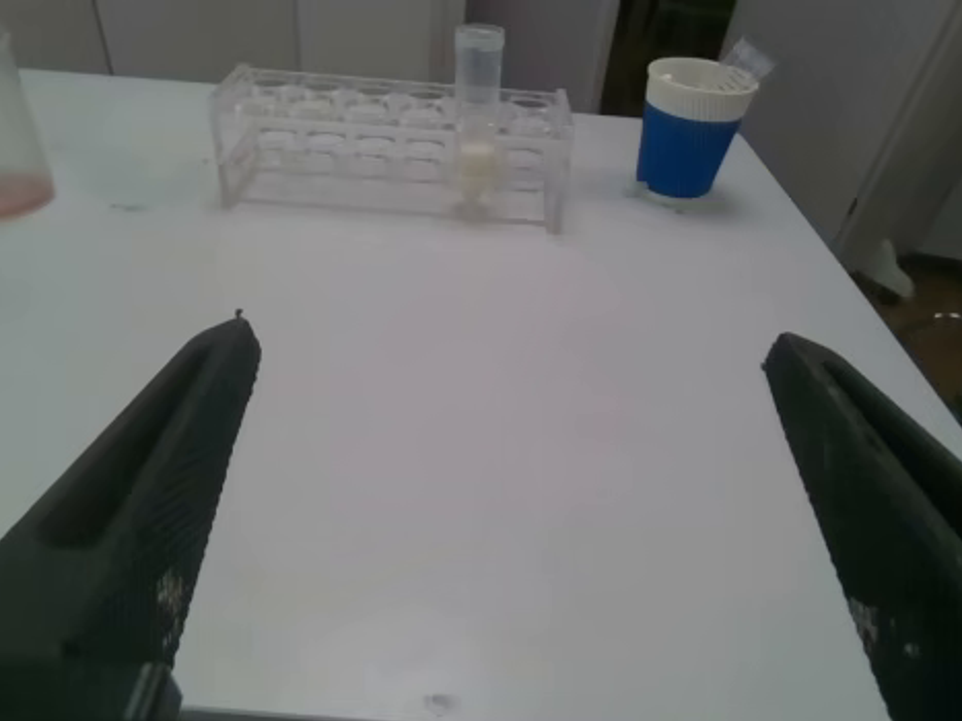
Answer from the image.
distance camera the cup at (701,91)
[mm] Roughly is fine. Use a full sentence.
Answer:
In camera coordinates, the cup at (701,91) has a depth of 449 mm.
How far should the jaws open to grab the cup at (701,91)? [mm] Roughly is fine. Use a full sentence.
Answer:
The width across the cup at (701,91) works out to 62 mm.
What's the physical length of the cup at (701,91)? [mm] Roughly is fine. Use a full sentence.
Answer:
In real life, the cup at (701,91) is about 101 mm long.
